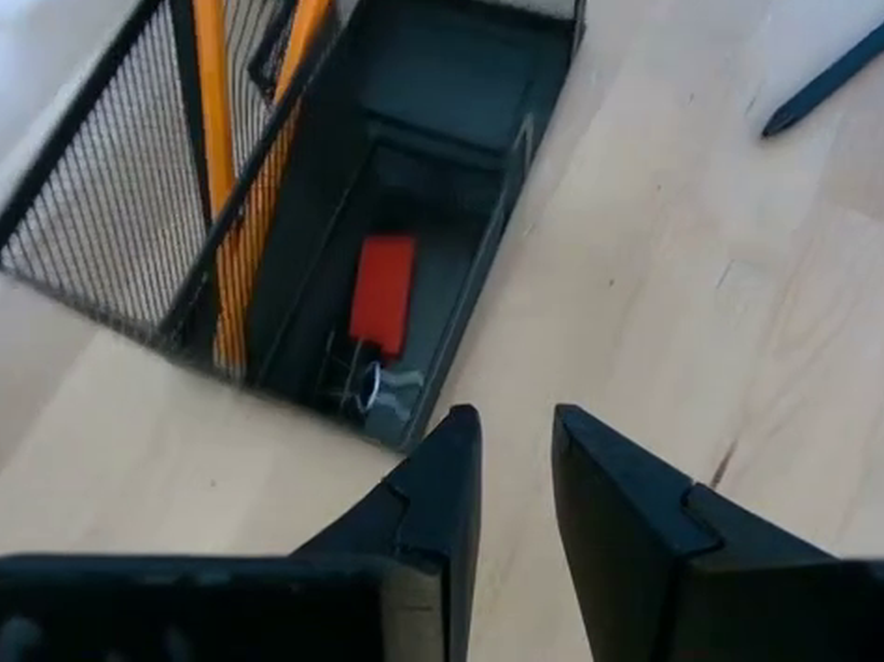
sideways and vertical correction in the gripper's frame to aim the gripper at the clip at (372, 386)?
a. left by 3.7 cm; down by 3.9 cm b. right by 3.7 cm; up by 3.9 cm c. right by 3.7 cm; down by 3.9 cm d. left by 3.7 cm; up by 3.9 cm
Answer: a
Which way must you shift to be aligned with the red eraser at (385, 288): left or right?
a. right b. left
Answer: b
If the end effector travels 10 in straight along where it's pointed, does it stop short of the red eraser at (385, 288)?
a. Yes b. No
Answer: b
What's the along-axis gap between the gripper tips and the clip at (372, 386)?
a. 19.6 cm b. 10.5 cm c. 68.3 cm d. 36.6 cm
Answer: b
